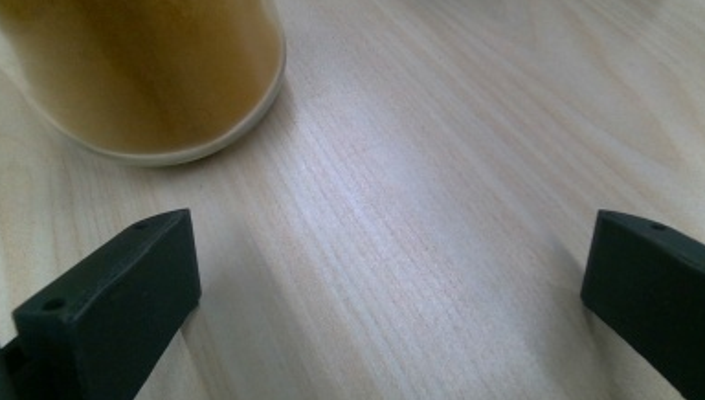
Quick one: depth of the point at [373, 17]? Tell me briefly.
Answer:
Looks like 18.5 centimeters.
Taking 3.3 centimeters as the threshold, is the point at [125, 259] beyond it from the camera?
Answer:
Yes
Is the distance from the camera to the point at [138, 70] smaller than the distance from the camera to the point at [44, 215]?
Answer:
Yes
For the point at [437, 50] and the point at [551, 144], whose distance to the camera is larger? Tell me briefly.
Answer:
the point at [437, 50]
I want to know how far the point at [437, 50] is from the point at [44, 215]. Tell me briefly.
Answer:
About 16.6 centimeters.
